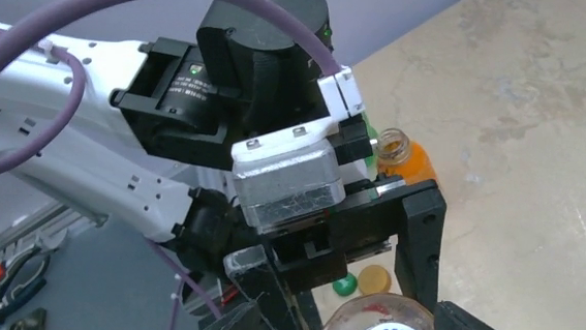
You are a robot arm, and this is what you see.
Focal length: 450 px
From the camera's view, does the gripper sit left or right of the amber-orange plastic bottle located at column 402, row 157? left
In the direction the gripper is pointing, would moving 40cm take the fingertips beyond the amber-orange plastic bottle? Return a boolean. True
